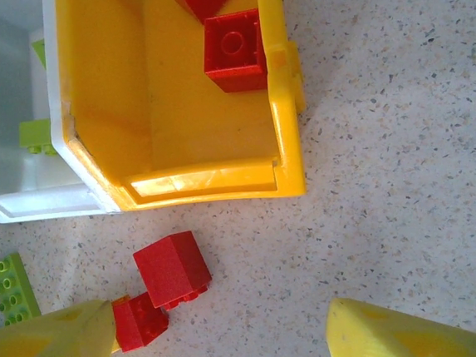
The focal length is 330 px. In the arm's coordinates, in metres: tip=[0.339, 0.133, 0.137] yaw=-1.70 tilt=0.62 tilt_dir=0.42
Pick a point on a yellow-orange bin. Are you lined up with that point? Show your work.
Yellow-orange bin: at (213, 179)
Spot straight below the gripper: (287, 257)
Offset right in the image ≈ -0.034 m
Offset up in the image ≈ 0.049 m
Image right, in the arm's axes = (cos(yaw), sin(yaw)) = (cos(-1.70), sin(-1.70)) = (-0.129, -0.992)
Image up, in the arm's axes = (-sin(yaw), cos(yaw)) = (0.992, -0.129)
Move = offset right * image right + offset up * image up = -0.034 * (-0.129, -0.992) + 0.049 * (0.992, -0.129) = (0.053, 0.027) m
New position = tip + move = (0.339, 0.133) + (0.053, 0.027) = (0.392, 0.160) m
Distance to move = sqrt(0.053^2 + 0.027^2) = 0.059 m
Lined up (within 0.02 m)? 0.059 >= 0.02, so no
